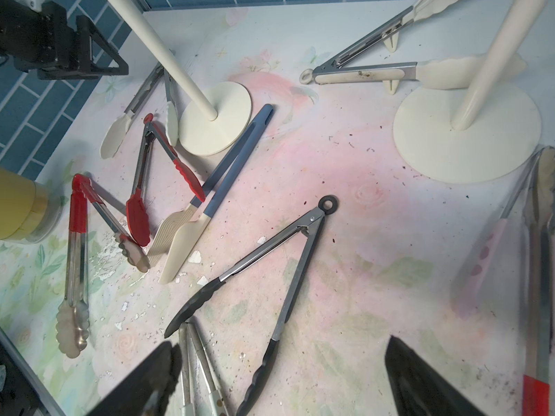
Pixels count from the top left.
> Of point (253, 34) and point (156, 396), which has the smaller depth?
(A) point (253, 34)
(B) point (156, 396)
(B) point (156, 396)
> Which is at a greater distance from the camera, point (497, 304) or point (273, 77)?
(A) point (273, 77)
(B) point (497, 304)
(A) point (273, 77)
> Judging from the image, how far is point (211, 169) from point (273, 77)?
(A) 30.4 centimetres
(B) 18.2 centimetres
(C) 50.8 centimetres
(B) 18.2 centimetres
